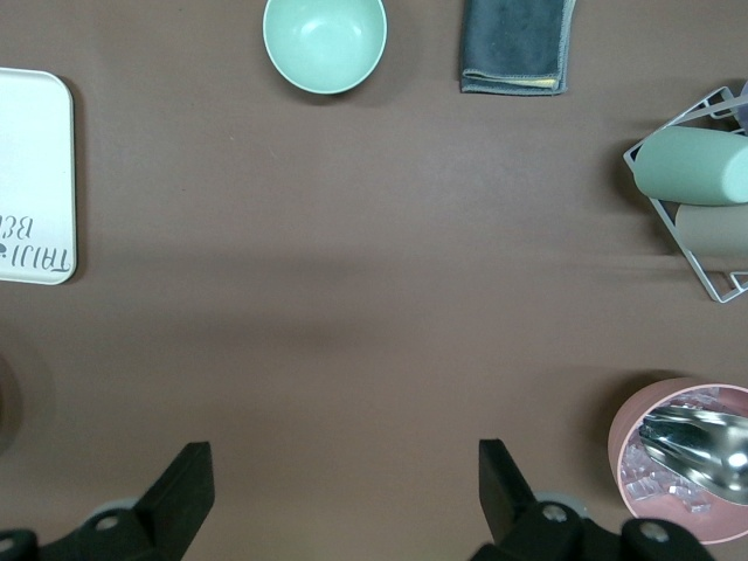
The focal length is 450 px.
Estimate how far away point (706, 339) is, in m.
0.579
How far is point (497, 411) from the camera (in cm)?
60.7
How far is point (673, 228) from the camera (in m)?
0.535
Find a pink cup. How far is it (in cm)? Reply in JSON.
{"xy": [720, 525], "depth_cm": 55.4}
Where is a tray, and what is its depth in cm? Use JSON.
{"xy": [37, 160], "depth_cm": 57.5}
